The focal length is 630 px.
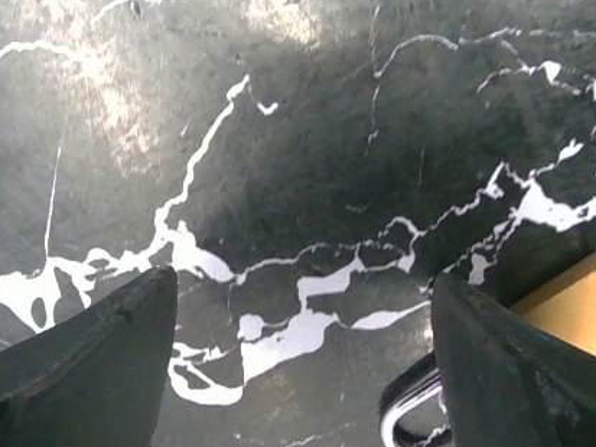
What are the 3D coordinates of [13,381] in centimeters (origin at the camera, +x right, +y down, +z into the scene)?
(-3.7, 2.0, 8.2)

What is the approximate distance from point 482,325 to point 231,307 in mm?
74

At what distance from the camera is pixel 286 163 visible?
14.6 cm

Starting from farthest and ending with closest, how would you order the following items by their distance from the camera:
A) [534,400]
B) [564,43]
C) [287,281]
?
1. [287,281]
2. [564,43]
3. [534,400]

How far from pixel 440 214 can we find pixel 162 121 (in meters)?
0.069

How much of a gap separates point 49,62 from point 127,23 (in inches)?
0.87

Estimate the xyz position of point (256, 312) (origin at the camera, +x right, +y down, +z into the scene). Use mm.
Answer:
(-11, 23, 162)

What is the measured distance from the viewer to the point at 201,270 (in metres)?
0.160

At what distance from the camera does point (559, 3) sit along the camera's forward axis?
0.407 ft

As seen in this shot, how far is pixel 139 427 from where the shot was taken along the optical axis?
0.398ft

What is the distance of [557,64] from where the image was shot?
12.8 cm

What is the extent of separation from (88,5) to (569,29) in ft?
0.341

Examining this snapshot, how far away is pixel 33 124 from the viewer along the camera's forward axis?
15.2 centimetres

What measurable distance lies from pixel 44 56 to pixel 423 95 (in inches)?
3.46

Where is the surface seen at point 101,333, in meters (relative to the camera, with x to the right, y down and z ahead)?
(-0.032, 0.018, 0.102)

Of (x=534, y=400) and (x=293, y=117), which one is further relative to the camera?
(x=293, y=117)

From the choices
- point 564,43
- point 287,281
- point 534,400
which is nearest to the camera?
point 534,400

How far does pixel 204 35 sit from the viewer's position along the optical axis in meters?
0.138

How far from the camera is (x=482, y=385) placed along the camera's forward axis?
10.6 cm

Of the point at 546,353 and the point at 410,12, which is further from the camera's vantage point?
the point at 410,12

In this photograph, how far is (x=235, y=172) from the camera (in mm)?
149
